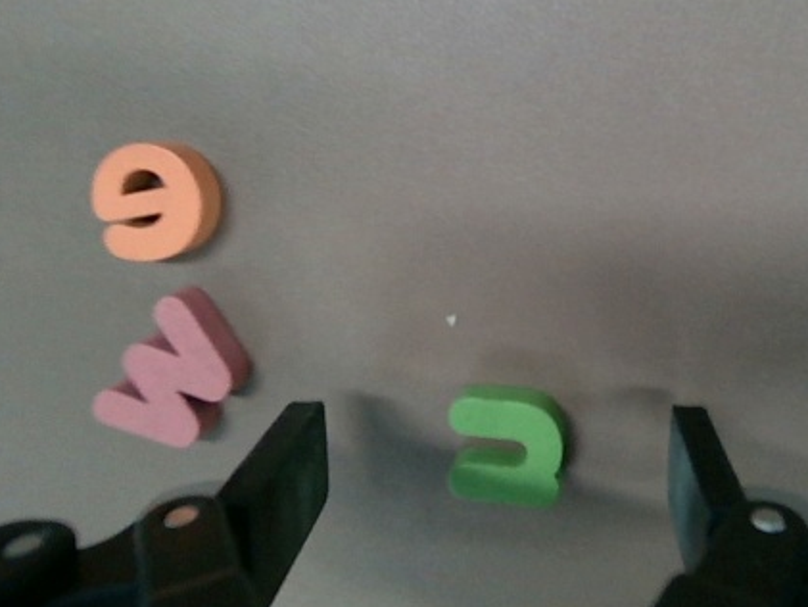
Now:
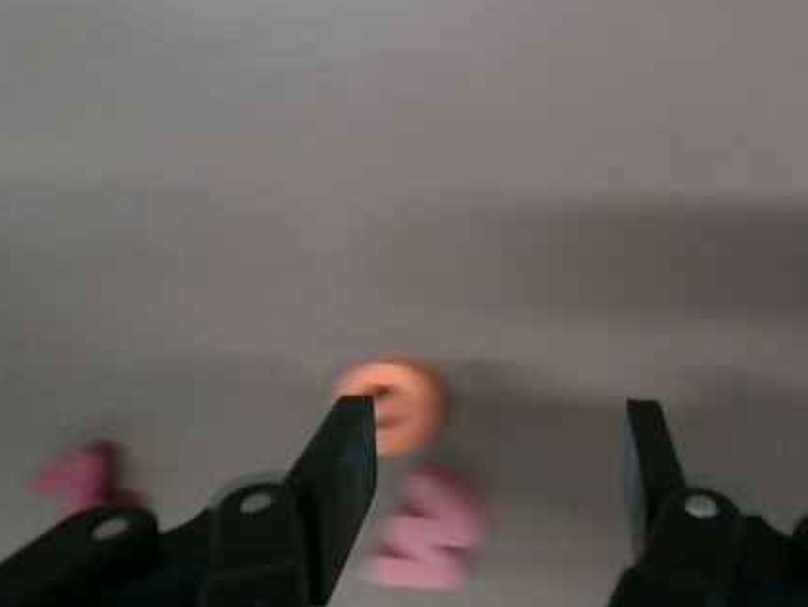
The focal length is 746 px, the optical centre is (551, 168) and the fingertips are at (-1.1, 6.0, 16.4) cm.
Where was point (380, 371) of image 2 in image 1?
[136, 154]
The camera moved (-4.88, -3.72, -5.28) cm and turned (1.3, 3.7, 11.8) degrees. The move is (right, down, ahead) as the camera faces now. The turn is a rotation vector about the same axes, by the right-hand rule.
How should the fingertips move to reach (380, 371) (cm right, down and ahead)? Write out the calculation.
Match in image 1: (136, 154)
Lens distortion: small
With the camera's turn undone = (136, 154) rotated by (-1.3, -3.7, -11.8) degrees = (78, 264)
Parallax in x = 78 - 380 = -302 px
Pixels from centre = 78 - 551 = -473 px
Depth = (focal length * move right - pixels from centre * move ahead) / parallax = (746 * (-4.88) - (-473) * (-5.28)) / (-302) = (-3640.48 - 2497.44) / (-302) = -6137.92 / (-302) = 20.3 cm
Right of the camera = (x - centre x) * depth / focal length = (380 - 551) * 20.3 / 746 = -4.7 cm
Down from the camera = (y - centre y) * depth / focal length = (371 - 168) * 20.3 / 746 = 5.5 cm
From the fingertips = (right, down, depth) - fingertips = (-4.7, 5.5, 20.3) - (-1.1, 6.0, 16.4) = (-3.6, -0.5, 3.9) cm
Between the fingers? no
